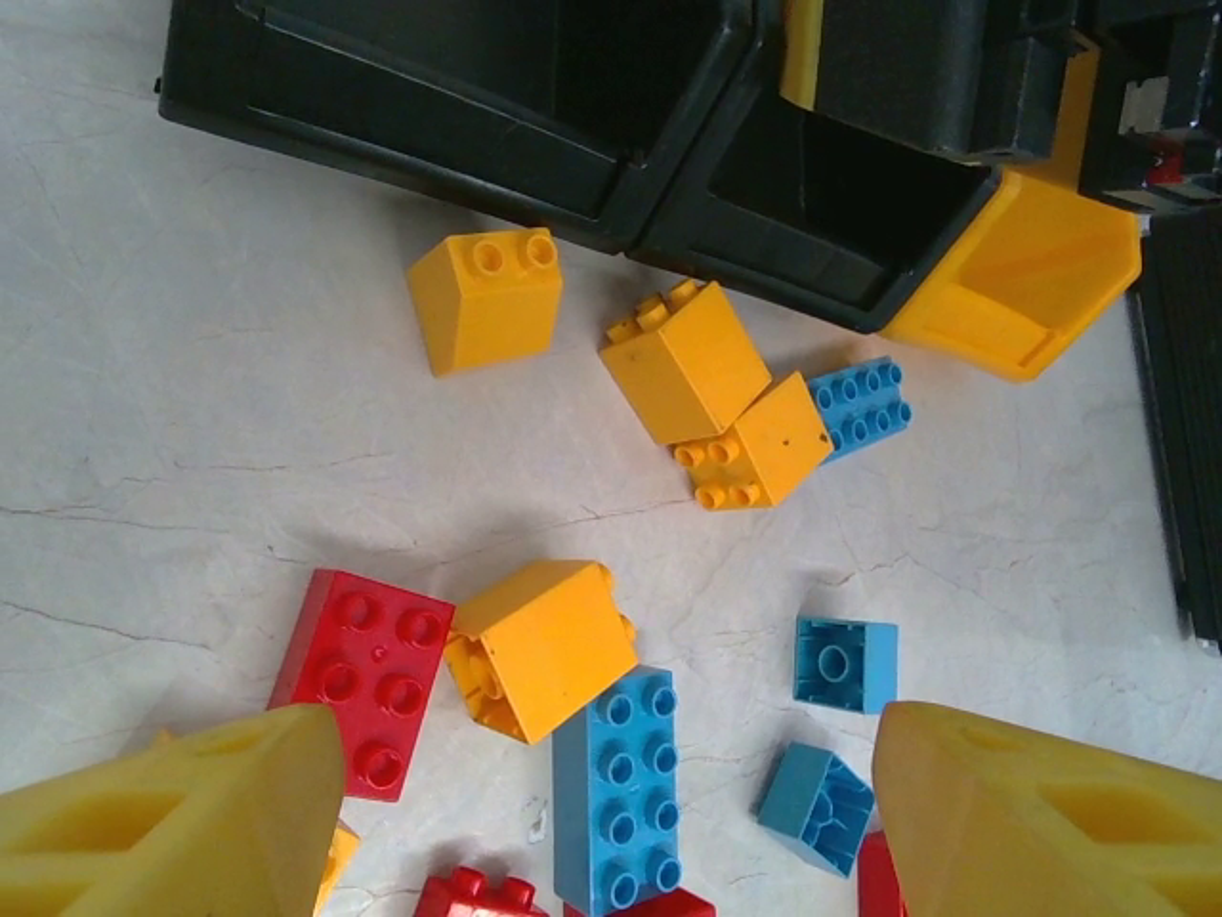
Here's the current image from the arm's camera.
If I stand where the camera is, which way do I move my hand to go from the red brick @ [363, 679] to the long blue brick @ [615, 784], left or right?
right
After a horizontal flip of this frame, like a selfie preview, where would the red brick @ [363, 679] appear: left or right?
right
